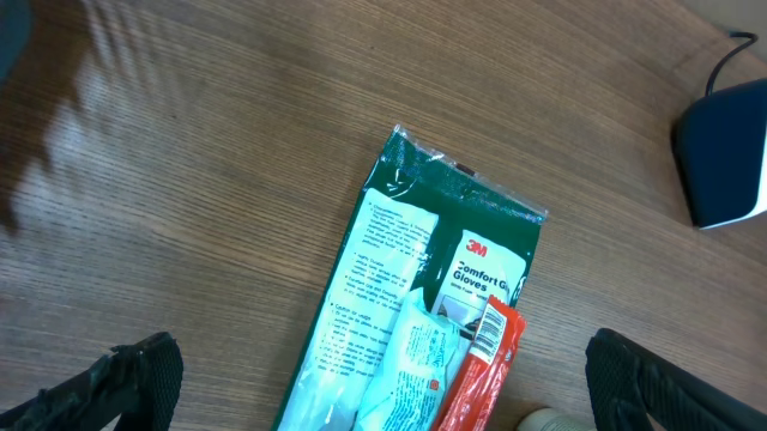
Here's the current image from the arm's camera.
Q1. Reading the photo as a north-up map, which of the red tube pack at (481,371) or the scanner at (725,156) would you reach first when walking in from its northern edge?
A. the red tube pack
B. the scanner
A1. B

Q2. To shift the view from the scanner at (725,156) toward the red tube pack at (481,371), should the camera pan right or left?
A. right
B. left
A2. B

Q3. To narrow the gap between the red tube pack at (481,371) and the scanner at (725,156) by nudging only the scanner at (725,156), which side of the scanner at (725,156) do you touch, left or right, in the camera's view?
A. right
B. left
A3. A

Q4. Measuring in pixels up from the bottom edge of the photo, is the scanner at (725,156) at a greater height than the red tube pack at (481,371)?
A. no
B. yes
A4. B

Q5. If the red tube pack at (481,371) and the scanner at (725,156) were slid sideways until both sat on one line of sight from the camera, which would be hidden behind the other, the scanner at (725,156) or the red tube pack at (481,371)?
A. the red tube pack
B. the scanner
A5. B

